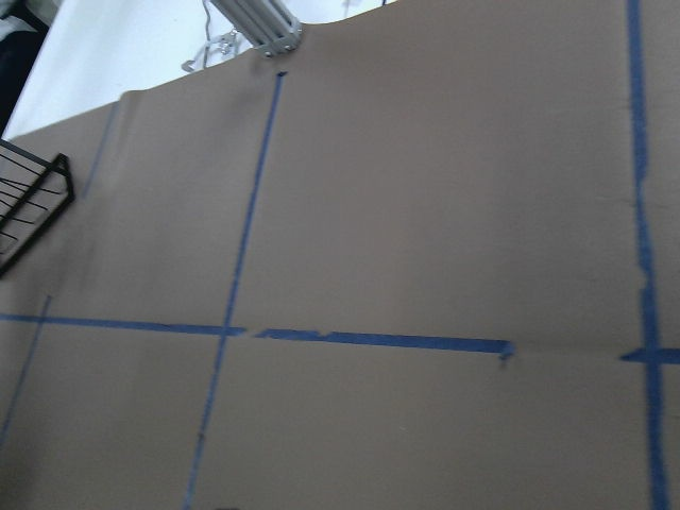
[request] Which object, point column 317, row 201 or point column 545, row 51, has more distance to the camera? Tell me briefly.
[reply] Farther: point column 317, row 201
[request] Please report the distance between the lens and point column 651, row 428. Tell me briefly.
[reply] Its depth is about 12.1 inches.
[request] How far does point column 362, row 300 lie from the point of view of this shot? Tell me briefly.
[reply] Looks like 18.0 inches.
[request] For this image, determine the depth of point column 155, row 124. Tell me briefly.
[reply] 30.7 inches, roughly.
[request] So how far away from us is point column 218, row 305 in this picture? Tell me briefly.
[reply] Its depth is about 22.0 inches.
